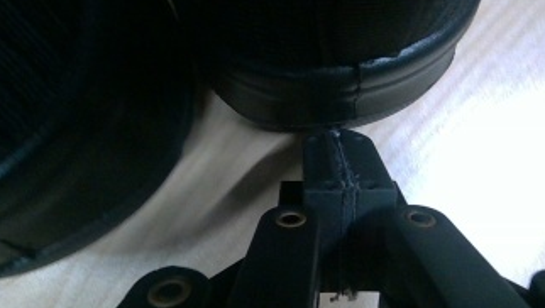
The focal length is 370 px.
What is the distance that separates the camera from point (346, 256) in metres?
0.081

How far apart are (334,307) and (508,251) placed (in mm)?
55

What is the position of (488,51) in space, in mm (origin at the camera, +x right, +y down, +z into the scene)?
(70, -33, 114)

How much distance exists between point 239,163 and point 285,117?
3.3 cm

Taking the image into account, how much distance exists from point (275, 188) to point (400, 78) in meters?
0.050

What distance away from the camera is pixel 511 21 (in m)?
0.114

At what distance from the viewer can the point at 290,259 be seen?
2.47 inches

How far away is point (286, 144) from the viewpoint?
0.117 meters

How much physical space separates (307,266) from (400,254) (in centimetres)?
1.9

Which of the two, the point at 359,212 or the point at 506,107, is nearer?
the point at 359,212

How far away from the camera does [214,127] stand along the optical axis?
119 mm

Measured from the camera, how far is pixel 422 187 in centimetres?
11.1

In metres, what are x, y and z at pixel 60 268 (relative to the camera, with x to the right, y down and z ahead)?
(-0.065, 0.035, 0.119)

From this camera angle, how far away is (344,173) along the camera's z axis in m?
0.081

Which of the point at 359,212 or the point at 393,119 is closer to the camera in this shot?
the point at 359,212

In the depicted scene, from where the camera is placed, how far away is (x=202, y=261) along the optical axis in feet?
0.376

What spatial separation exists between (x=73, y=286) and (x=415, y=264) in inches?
4.11

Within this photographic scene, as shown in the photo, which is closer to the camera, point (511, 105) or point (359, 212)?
point (359, 212)

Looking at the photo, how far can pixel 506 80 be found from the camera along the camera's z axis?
0.112 m

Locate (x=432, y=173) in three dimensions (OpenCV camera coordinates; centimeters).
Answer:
(5.0, 0.6, 11.1)

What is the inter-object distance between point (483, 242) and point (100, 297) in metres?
0.118
